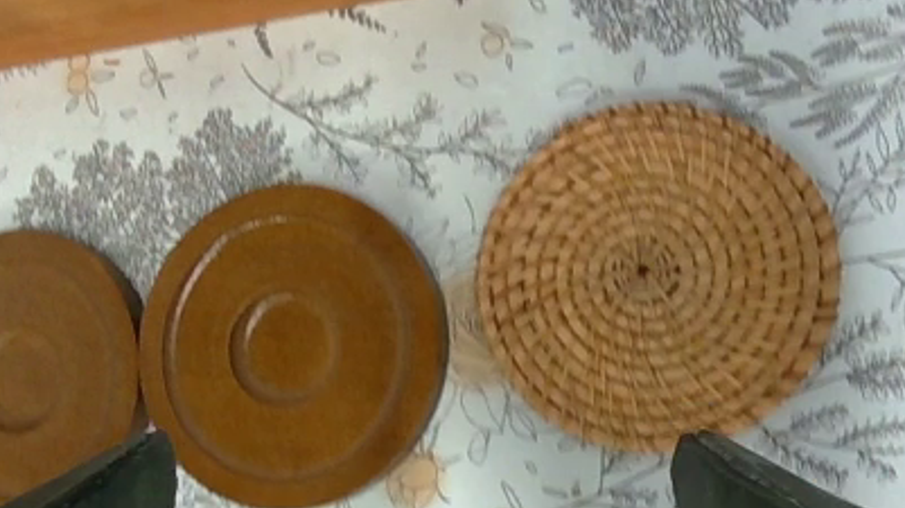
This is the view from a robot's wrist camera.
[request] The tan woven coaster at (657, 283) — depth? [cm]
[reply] 26.6
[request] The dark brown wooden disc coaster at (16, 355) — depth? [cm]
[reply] 32.8
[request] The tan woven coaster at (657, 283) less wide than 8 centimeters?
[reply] no
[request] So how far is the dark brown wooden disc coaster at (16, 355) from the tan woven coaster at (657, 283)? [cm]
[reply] 23.2
